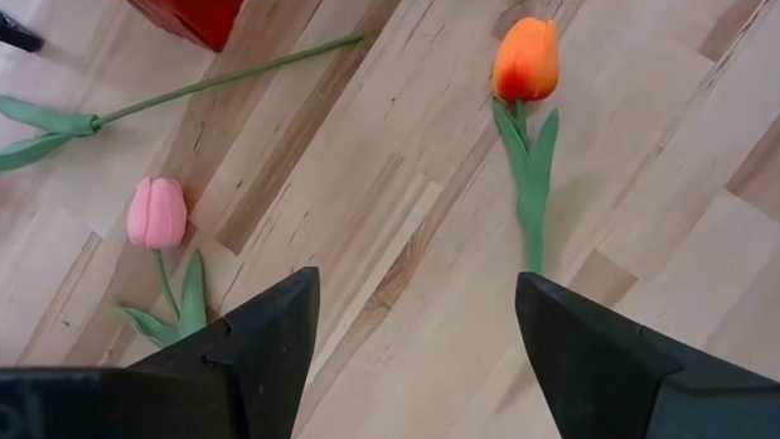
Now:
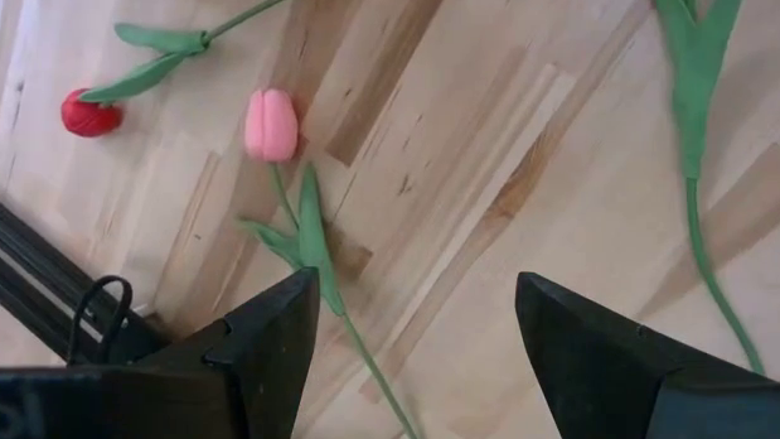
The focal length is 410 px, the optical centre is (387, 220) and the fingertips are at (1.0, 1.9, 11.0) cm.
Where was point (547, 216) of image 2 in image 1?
[421, 308]
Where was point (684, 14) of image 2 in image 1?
[520, 145]
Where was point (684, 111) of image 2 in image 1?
[526, 221]
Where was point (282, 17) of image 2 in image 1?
[179, 111]
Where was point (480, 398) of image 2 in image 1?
out of view
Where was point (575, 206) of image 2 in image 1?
[444, 300]
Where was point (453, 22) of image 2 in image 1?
[338, 130]
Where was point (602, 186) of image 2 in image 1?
[467, 282]
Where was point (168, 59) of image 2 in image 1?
[51, 139]
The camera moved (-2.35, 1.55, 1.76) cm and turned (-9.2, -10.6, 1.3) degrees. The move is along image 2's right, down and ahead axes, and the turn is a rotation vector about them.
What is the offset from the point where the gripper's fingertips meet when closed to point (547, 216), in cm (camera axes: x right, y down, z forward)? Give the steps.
Same point in image 1: (421, 308)
Lens distortion: small
With the camera's turn undone = (421, 308) rotated by (9.2, 10.6, -1.3) degrees = (499, 241)
Parallax in x = 499 - 547 = -48 px
Pixels from centre = 499 - 387 = 112 px
Depth = (focal length * move right - pixels from centre * move ahead) / parallax = (410 * (-2.35) - 112 * 1.76) / (-48) = (-963.5 - 197.12) / (-48) = -1160.62 / (-48) = 24.2 cm
Right of the camera = (x - centre x) * depth / focal length = (547 - 387) * 24.2 / 410 = 9.4 cm
Down from the camera = (y - centre y) * depth / focal length = (216 - 220) * 24.2 / 410 = -0.2 cm
Offset = (right, down, depth) - fingertips = (9.4, -0.2, 24.2) - (1.0, 1.9, 11.0) = (8.4, -2.1, 13.2) cm
Between the fingers? no
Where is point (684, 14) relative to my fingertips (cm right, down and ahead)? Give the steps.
Same point in image 1: (520, 145)
Lens distortion: small
With the camera's turn undone = (520, 145) rotated by (9.2, 10.6, -1.3) degrees = (616, 60)
Parallax in x = 616 - 684 = -68 px
Pixels from centre = 616 - 387 = 229 px
Depth = (focal length * move right - pixels from centre * move ahead) / parallax = (410 * (-2.35) - 229 * 1.76) / (-68) = (-963.5 - 403.04) / (-68) = -1366.54 / (-68) = 20.1 cm
Right of the camera: about 14.8 cm
Down from the camera: about -10.3 cm
Offset = (right, down, depth) - fingertips = (14.8, -10.3, 20.1) - (1.0, 1.9, 11.0) = (13.8, -12.2, 9.1) cm
Between the fingers? no
